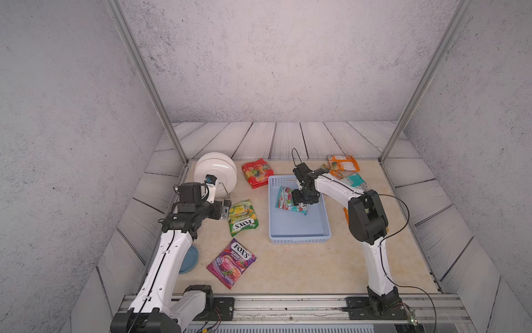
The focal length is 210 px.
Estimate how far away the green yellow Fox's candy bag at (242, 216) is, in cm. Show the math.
Opposite edges: (228, 221), (255, 212)
Actual span: about 12.9 cm
Apparent span = sqrt((255 - 228)^2 + (221 - 212)^2) = 28 px
Depth = focal length * actual span / apparent span = 210 * 12.9 / 28 = 96.8 cm
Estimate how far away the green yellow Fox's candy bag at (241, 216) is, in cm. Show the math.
Opposite edges: (236, 202), (246, 230)
Actual span: about 14.5 cm
Apparent span = sqrt((246 - 236)^2 + (230 - 202)^2) = 30 px
Depth = focal length * actual span / apparent span = 210 * 14.5 / 30 = 101.5 cm
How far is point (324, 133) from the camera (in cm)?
113.1
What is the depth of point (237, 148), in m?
1.208
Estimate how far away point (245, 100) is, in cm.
98.6
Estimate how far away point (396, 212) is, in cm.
102.2
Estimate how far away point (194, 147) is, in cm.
120.0
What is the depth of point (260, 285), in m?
0.805
